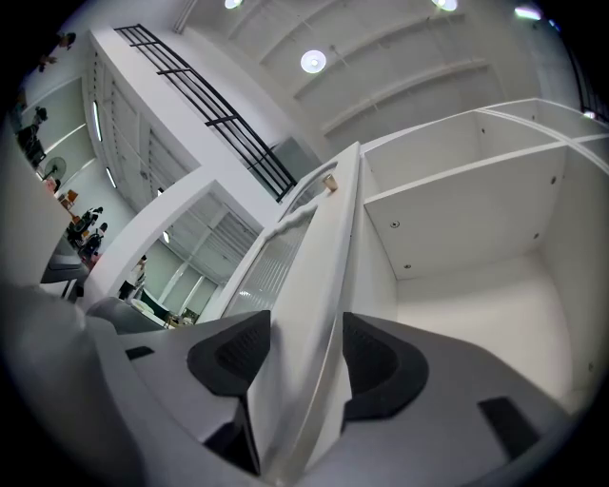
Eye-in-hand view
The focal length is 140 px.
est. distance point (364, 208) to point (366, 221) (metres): 0.02
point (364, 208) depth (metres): 0.21
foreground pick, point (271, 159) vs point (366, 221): point (366, 221)
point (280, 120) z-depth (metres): 2.88
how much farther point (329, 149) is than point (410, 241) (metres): 3.73
